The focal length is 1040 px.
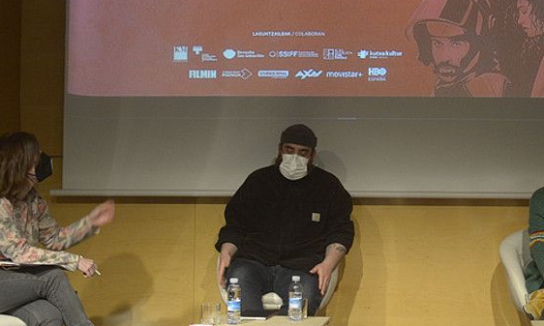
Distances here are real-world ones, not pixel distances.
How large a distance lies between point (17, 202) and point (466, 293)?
7.16 feet

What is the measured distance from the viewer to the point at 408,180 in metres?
5.11

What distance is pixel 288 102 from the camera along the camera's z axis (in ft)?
16.9

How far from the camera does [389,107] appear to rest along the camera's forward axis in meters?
5.10

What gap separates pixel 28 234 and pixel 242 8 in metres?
1.55

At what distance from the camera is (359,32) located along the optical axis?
16.7 feet

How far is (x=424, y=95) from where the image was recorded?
506cm

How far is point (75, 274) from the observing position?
5.52m

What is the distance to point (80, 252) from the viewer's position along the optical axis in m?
5.56

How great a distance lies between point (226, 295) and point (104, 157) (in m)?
1.25

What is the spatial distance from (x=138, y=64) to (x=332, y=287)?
4.91 feet

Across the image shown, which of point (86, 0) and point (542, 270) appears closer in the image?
point (542, 270)

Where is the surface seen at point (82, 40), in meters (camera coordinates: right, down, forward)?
(-0.92, -0.61, 5.30)

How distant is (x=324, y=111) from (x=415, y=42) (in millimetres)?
563

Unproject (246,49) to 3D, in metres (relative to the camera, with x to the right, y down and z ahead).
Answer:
(-0.12, -0.56, 5.17)

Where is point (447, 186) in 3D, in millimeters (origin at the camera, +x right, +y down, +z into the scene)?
(863, 115, 5075)

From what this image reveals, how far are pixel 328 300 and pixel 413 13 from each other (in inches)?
57.4

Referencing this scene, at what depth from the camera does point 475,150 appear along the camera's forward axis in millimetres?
5040

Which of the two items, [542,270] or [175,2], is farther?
[175,2]

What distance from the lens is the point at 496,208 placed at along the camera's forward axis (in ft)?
16.7
